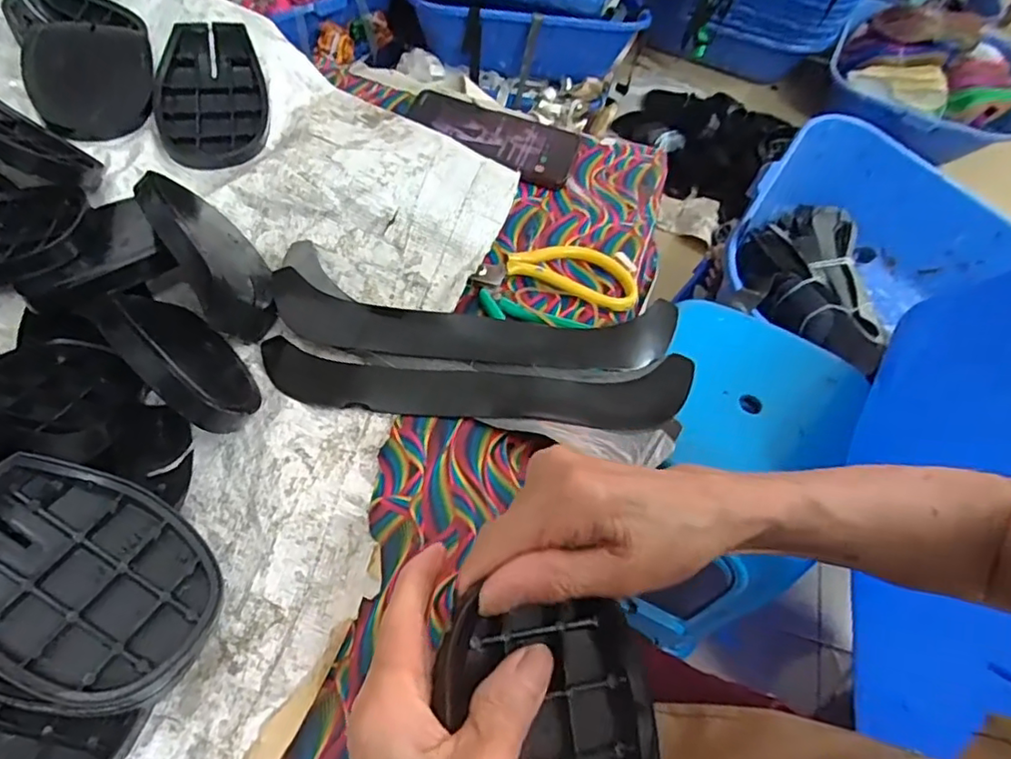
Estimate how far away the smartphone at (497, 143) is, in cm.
54.6
